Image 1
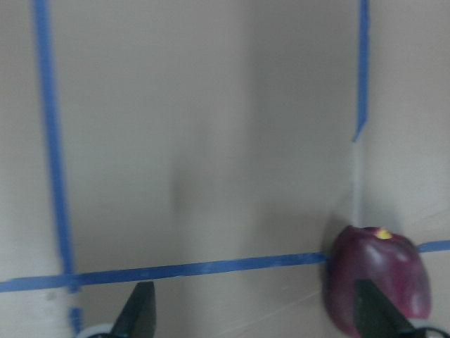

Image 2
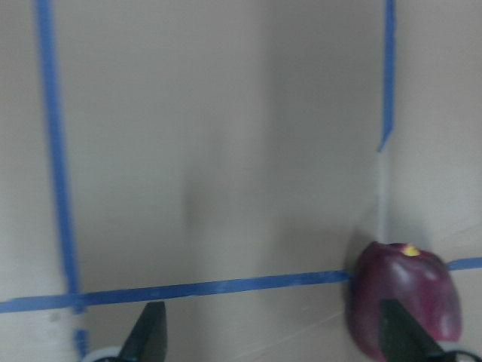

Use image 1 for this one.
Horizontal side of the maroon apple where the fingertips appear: left
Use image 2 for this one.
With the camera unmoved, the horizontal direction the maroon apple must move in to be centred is left.
